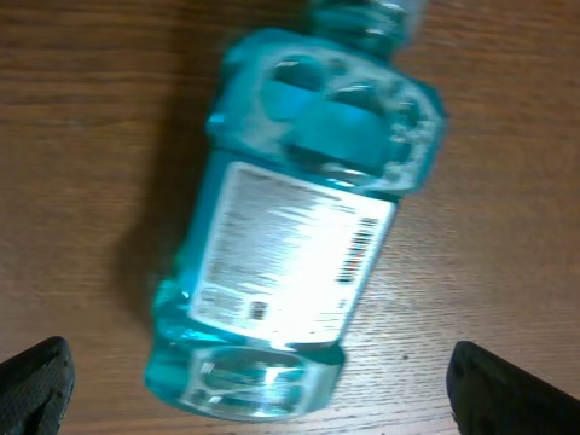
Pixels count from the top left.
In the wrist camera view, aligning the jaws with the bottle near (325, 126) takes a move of 2.0 centimetres right and 4.7 centimetres up.
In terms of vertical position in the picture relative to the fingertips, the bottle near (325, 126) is further up.
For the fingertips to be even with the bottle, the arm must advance 4.6 centimetres.
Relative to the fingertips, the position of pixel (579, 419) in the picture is lower.
